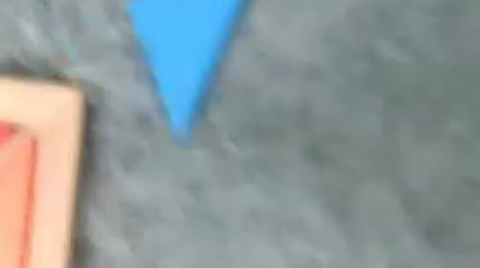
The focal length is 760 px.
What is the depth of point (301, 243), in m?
0.201
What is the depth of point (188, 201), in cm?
20.0
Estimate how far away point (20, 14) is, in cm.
19.3
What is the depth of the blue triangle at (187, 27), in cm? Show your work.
True size: about 2.7 cm
Edges: (128, 2), (228, 46)
Size in the image = sqrt((228 - 128)^2 + (46 - 2)^2) = 109 px
Depth = focal length * true size / size in the image = 760 * 2.7 / 109 = 18.8 cm
